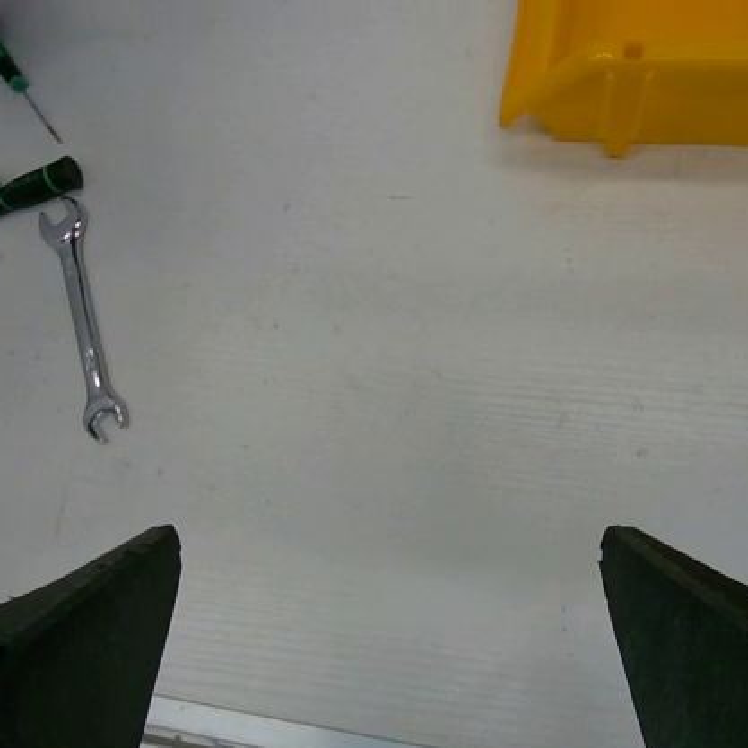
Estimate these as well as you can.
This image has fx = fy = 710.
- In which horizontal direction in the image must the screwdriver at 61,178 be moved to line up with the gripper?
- Right.
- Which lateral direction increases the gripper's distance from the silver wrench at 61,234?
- Right.
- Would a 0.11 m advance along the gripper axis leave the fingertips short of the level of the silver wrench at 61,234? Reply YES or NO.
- YES.
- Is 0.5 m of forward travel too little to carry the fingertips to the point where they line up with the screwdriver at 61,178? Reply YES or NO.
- NO.
